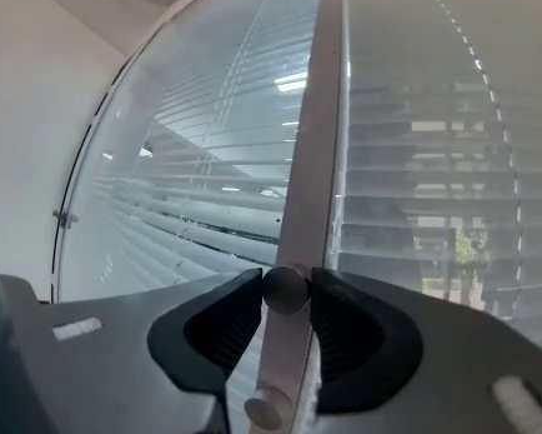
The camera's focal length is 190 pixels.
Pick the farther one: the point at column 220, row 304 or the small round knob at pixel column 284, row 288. The small round knob at pixel column 284, row 288
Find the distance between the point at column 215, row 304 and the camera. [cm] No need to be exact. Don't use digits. Eight centimetres
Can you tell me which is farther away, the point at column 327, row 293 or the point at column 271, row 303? The point at column 271, row 303
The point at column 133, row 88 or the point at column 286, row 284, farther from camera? The point at column 133, row 88
